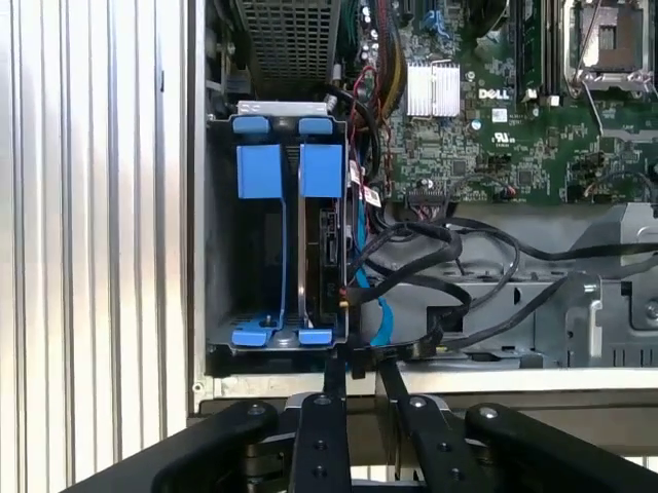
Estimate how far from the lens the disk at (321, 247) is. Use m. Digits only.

0.208

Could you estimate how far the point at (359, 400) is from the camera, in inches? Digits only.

7.4

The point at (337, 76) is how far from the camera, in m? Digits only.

0.333

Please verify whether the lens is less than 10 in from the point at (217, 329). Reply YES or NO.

YES

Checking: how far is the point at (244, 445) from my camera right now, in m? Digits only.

0.093

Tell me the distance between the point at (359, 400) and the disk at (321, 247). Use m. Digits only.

0.076

